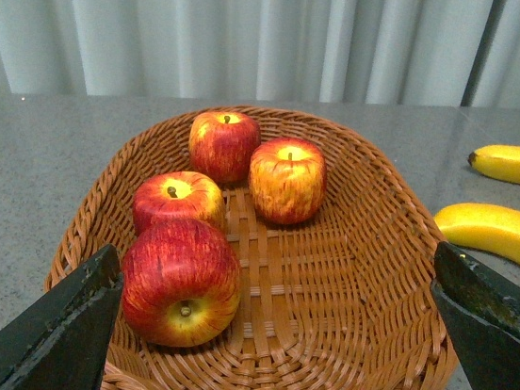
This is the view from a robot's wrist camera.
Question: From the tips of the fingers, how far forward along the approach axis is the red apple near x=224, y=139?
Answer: 23.2 centimetres

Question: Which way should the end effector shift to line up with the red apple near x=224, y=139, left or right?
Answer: left

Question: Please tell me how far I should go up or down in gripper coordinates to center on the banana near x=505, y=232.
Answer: down by 12.7 centimetres

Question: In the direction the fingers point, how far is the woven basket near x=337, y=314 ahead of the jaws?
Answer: 9.3 centimetres

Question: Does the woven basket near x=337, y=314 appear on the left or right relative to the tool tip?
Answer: right

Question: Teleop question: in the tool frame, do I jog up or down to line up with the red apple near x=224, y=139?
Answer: down

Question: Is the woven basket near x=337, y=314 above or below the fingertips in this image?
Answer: below

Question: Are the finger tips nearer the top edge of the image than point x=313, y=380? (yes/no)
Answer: yes

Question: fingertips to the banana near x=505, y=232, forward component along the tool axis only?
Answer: 16.1 centimetres

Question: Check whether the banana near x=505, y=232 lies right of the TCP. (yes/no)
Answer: yes

